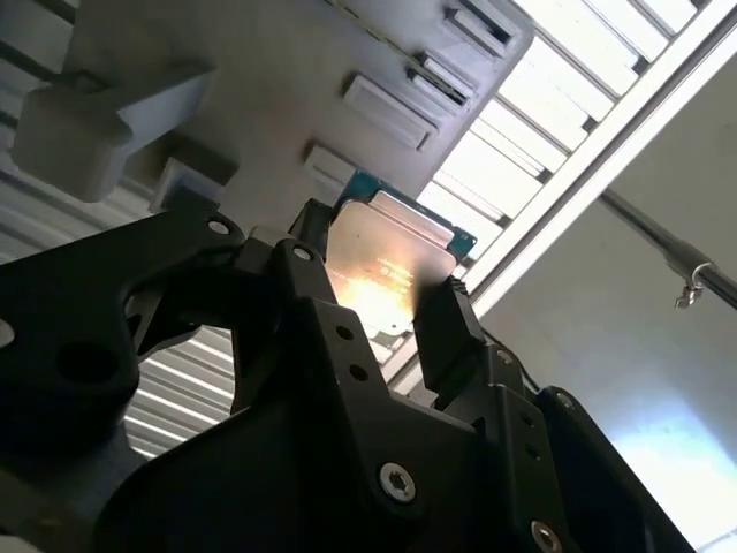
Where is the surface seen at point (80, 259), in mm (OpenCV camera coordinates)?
(-49, -3, 77)

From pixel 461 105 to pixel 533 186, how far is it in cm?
8.9

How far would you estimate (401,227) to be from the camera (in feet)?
0.44

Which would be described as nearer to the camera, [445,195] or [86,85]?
[86,85]

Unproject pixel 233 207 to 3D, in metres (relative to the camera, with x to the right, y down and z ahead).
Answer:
(-0.090, -0.045, 0.304)

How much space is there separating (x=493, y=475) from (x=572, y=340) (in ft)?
5.01

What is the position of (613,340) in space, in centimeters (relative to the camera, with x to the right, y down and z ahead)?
(78.9, 20.8, 145.4)

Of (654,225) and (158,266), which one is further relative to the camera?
(654,225)

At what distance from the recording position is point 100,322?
6.8cm

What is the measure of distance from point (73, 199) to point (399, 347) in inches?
10.29

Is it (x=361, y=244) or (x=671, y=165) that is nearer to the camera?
(x=361, y=244)

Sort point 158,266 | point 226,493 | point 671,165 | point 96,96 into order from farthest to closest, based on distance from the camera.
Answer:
point 671,165 → point 96,96 → point 158,266 → point 226,493

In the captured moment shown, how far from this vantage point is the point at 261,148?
283mm

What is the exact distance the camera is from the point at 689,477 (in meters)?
1.85

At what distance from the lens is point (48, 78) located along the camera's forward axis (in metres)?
0.27

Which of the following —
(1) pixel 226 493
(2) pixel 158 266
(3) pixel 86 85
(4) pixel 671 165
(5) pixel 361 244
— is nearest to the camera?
(1) pixel 226 493

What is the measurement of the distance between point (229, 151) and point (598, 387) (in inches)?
63.84

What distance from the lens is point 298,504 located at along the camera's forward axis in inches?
2.48

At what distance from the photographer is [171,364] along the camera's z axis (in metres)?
0.39

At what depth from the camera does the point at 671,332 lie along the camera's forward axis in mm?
1436

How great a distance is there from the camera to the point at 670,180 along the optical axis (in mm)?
1183

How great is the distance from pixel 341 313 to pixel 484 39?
20.2 cm

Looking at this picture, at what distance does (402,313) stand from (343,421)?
0.277 feet
